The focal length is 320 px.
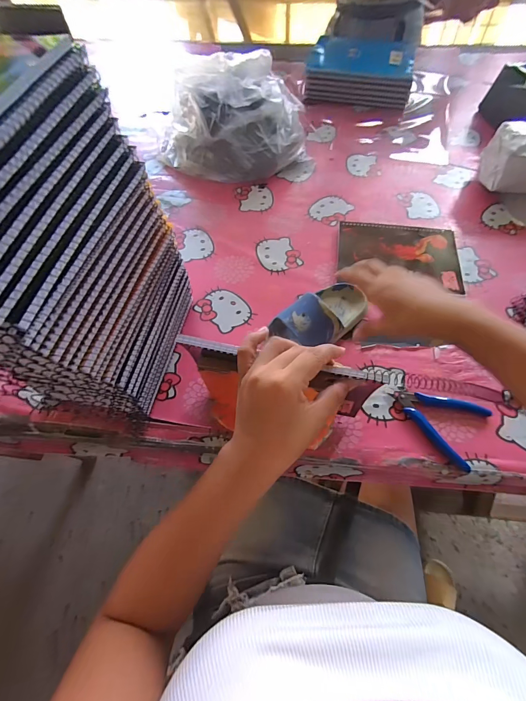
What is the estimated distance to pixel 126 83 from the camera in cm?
157.3

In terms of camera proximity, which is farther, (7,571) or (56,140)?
(7,571)

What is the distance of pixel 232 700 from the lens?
0.170 m

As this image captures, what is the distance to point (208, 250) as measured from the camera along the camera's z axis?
0.577m

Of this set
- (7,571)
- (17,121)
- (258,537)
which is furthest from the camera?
(7,571)

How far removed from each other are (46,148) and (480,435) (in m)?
0.516

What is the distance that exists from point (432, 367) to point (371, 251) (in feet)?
0.713

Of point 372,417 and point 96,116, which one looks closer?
point 96,116

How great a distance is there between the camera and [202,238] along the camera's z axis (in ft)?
1.938

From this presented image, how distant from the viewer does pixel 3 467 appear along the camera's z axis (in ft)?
3.855

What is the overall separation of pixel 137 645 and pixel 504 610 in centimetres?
133.3

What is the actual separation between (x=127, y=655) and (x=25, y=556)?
1.289 m

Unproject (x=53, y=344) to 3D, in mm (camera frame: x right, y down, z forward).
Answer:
(-155, -4, 239)

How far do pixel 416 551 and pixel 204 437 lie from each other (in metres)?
0.406

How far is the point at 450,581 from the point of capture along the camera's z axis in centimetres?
98.3

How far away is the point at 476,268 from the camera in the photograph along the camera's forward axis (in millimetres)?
538

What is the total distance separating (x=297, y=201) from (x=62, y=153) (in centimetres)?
49.0

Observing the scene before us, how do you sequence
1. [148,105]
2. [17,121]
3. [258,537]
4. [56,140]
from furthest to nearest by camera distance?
1. [148,105]
2. [258,537]
3. [56,140]
4. [17,121]

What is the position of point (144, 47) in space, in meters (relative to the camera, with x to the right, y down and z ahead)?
(-0.560, -1.432, 1.522)

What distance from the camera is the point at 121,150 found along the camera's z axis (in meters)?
0.277

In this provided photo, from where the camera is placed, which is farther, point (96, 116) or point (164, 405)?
point (164, 405)

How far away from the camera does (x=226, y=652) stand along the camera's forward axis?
7.78 inches

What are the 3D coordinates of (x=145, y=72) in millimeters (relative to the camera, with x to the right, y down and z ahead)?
(-579, -1371, 1587)
